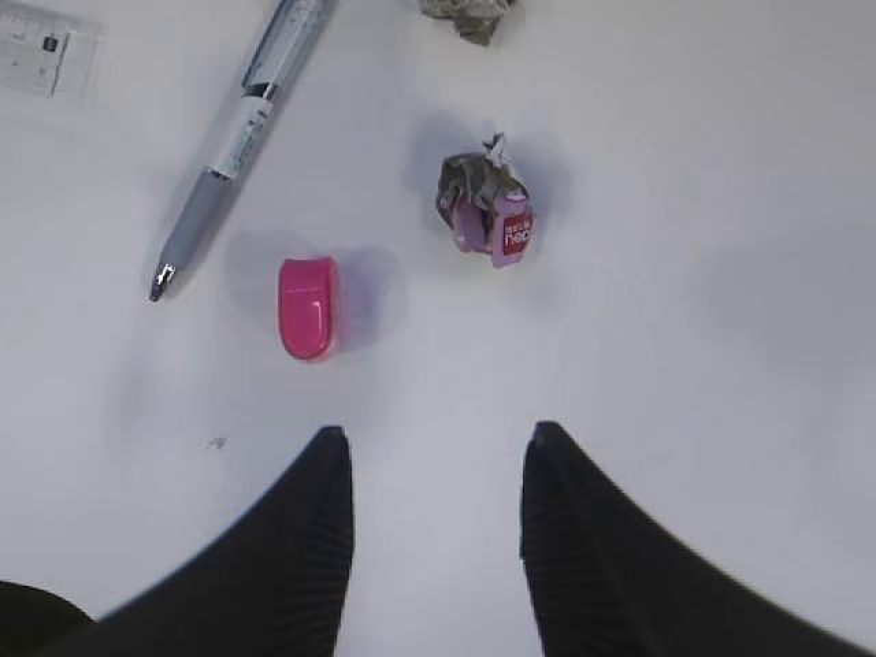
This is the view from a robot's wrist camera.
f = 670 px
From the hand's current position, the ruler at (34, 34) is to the left.
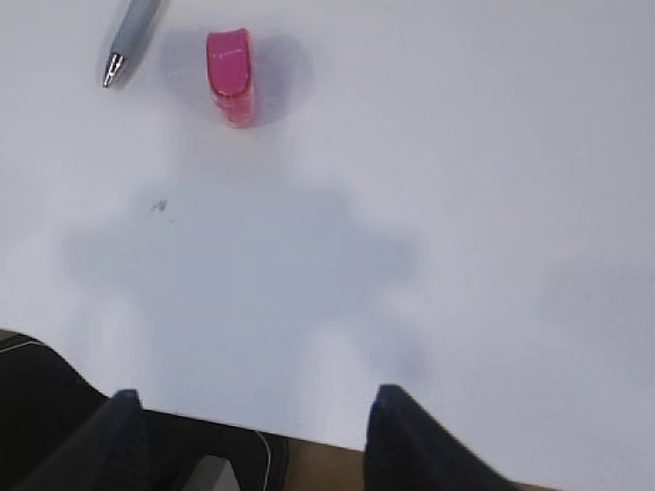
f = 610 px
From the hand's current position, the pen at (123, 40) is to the left.
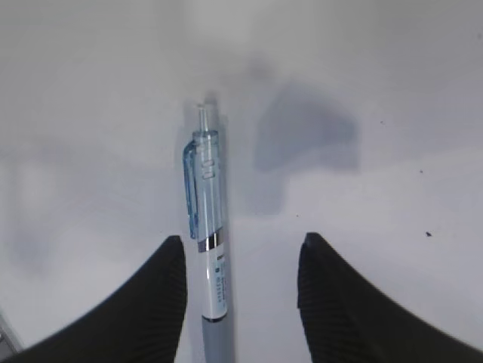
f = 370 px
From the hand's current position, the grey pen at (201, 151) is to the left.
